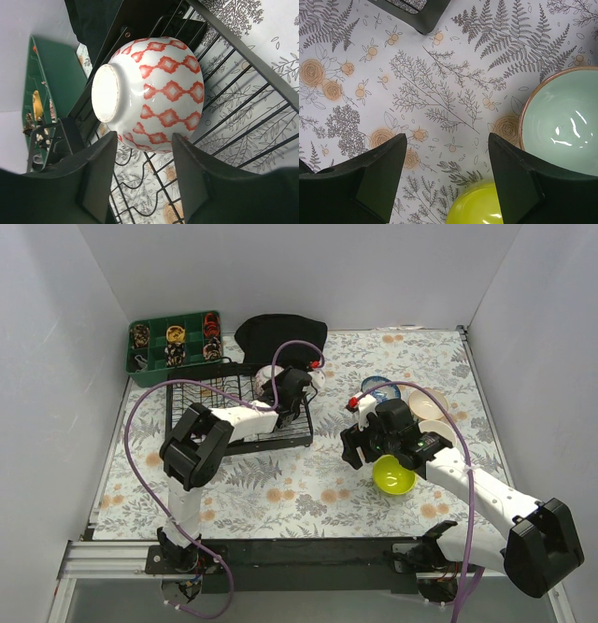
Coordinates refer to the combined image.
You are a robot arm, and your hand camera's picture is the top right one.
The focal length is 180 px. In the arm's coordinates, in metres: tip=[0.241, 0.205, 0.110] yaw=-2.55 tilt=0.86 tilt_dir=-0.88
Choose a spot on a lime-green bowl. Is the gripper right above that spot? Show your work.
Lime-green bowl: pixel (480, 207)
Going straight down, the gripper lands at: (456, 127)
Error right in the picture ≈ 0.032 m
Error up in the picture ≈ -0.095 m
Picture right, in the arm's axes = (cos(yaw), sin(yaw)) = (cos(-2.55), sin(-2.55)) = (-0.830, -0.558)
Picture up, in the arm's axes = (-sin(yaw), cos(yaw)) = (0.558, -0.830)
Move = error right × picture right + error up × picture up = 0.032 × (-0.830, -0.558) + (-0.095) × (0.558, -0.830) = (-0.080, 0.061) m
New position = tip + move = (0.241, 0.205) + (-0.080, 0.061) = (0.161, 0.266) m
Length of the move = √((-0.080)² + 0.061²) = 0.101 m
Lined up (within 0.02 m)? 0.101 ≥ 0.02, so no
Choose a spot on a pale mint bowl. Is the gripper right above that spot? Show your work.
Pale mint bowl: pixel (565, 126)
Going straight down, the gripper lands at: (456, 127)
Error right in the picture ≈ 0.128 m
Error up in the picture ≈ 0.004 m
Picture right, in the arm's axes = (cos(yaw), sin(yaw)) = (cos(-2.55), sin(-2.55)) = (-0.830, -0.558)
Picture up, in the arm's axes = (-sin(yaw), cos(yaw)) = (0.558, -0.830)
Move = error right × picture right + error up × picture up = 0.128 × (-0.830, -0.558) + 0.004 × (0.558, -0.830) = (-0.104, -0.075) m
New position = tip + move = (0.241, 0.205) + (-0.104, -0.075) = (0.137, 0.130) m
Length of the move = √((-0.104)² + (-0.075)²) = 0.128 m
Lined up (within 0.02 m)? 0.128 ≥ 0.02, so no
